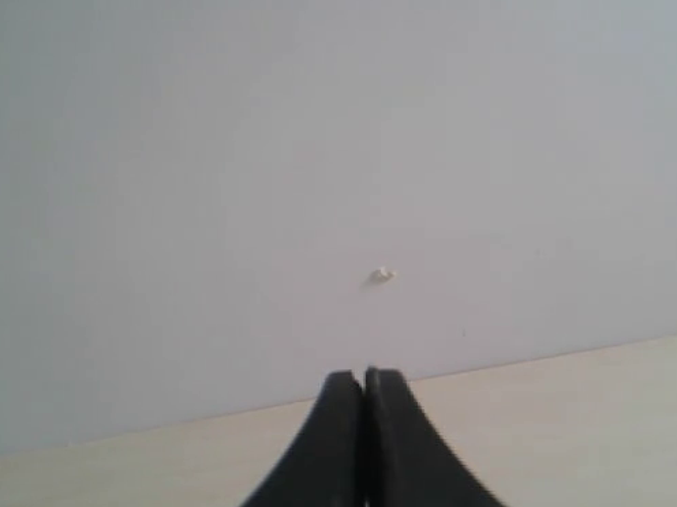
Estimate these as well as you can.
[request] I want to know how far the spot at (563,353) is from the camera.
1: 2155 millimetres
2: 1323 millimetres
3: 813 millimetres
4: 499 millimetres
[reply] 3
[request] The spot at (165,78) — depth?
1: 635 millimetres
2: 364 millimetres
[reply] 1
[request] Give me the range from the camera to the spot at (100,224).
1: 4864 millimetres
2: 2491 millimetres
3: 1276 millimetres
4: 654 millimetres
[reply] 4
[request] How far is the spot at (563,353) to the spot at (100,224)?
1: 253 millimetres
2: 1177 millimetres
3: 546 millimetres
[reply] 3
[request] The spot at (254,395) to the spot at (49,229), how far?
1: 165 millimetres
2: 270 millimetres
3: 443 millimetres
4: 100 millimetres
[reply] 2
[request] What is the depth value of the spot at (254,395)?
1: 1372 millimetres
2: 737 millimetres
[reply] 2
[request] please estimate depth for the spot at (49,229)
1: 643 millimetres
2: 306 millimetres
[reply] 1
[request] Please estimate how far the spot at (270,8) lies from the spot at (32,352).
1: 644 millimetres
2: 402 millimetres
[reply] 2
